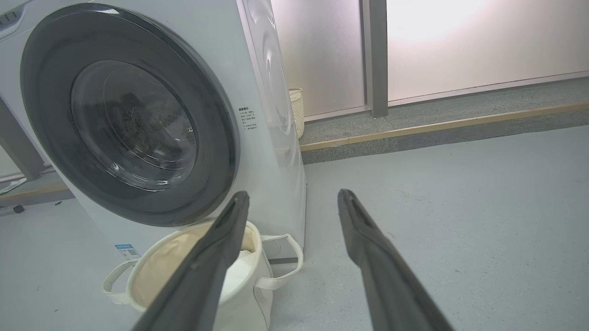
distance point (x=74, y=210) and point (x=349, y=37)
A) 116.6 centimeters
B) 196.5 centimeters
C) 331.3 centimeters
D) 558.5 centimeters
B)
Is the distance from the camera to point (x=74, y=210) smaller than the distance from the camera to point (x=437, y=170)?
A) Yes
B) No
B)
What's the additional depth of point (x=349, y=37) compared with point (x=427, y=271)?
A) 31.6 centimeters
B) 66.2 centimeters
B)
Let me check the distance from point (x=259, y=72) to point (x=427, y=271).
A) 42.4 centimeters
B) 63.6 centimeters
B)
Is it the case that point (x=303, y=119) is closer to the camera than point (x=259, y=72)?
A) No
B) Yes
A)
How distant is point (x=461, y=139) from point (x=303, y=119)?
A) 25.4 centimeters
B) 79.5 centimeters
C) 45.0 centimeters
B)
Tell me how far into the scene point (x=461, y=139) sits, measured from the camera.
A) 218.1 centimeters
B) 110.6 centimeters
B)
